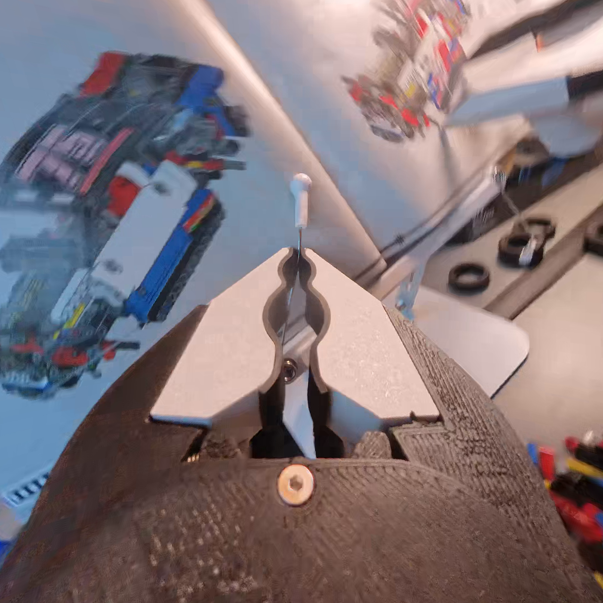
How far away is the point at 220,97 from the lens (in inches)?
4.84

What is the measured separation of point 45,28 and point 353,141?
0.453 feet

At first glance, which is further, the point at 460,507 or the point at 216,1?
the point at 216,1

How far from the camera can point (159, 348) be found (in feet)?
0.266

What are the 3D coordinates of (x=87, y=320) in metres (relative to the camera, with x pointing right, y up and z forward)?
(-0.091, -0.007, 0.128)

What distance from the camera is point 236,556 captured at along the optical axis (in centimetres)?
4.5

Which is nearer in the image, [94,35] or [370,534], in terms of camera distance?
[370,534]

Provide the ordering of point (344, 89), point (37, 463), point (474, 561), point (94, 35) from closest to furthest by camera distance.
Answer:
1. point (474, 561)
2. point (94, 35)
3. point (37, 463)
4. point (344, 89)

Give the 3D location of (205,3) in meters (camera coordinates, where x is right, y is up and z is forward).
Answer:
(-0.049, 0.151, 0.139)

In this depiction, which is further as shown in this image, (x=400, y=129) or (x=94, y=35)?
(x=400, y=129)

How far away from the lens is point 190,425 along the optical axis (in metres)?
0.065

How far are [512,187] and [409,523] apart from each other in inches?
17.76

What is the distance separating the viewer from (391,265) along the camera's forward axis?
0.567 feet

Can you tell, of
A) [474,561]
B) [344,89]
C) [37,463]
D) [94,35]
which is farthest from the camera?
[344,89]

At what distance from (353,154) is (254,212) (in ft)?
0.242

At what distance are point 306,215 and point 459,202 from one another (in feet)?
0.372

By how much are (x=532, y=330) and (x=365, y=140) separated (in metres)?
0.252

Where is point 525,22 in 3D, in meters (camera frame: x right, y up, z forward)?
(0.130, 0.163, 0.164)

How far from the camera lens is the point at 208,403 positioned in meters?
0.069

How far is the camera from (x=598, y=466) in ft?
0.684

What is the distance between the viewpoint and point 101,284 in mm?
125

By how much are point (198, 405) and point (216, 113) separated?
11.9 cm

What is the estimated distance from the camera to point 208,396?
0.070 meters
